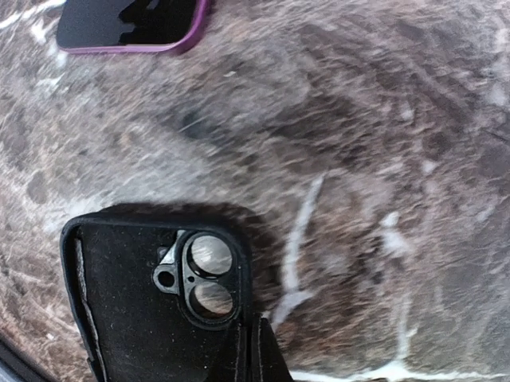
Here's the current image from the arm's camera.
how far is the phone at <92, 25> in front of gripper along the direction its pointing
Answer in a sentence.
Measured along the approach axis, the fingertips are short of the phone at <92, 25> by 0.044 m.
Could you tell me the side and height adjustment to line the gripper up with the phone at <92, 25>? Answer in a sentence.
You point straight at the phone at <92, 25> after moving 0.064 m to the left and 0.112 m up.
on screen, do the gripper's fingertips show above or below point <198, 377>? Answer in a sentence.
The gripper's fingertips appear above point <198, 377> in the photo.
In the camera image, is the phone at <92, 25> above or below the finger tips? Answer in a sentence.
In the camera image, the phone at <92, 25> is above the finger tips.
